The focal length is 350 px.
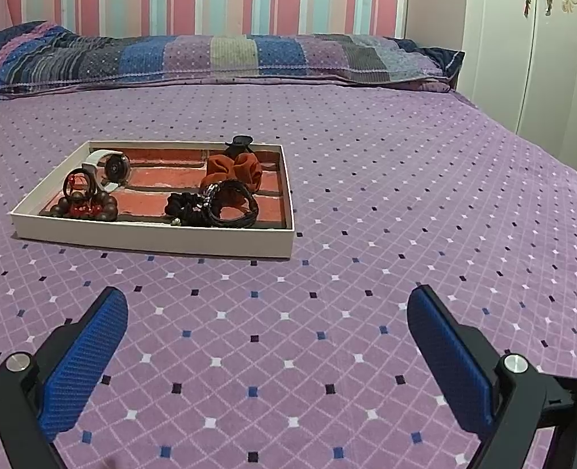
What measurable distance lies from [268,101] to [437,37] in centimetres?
97.3

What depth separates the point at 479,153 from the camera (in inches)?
25.76

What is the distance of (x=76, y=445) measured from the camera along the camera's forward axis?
166 millimetres

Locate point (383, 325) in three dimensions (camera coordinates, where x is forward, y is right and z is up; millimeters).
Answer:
(285, 81, -79)

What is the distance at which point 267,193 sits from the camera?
18.64 inches

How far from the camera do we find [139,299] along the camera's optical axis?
28.8 centimetres

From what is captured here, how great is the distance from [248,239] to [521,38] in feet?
5.062

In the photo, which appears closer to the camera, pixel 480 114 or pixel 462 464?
pixel 462 464

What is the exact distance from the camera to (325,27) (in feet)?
5.173

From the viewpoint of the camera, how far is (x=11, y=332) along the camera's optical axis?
22.5 cm

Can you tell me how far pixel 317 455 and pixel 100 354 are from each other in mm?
163

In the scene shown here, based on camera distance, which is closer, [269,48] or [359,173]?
[359,173]

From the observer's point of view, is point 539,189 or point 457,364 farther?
point 539,189

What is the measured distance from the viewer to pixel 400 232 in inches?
16.21

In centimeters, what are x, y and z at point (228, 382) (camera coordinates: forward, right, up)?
(23.1, -4.0, -10.6)

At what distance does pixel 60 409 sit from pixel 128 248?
0.309 m

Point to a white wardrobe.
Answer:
[548, 19]

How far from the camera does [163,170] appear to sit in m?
0.506
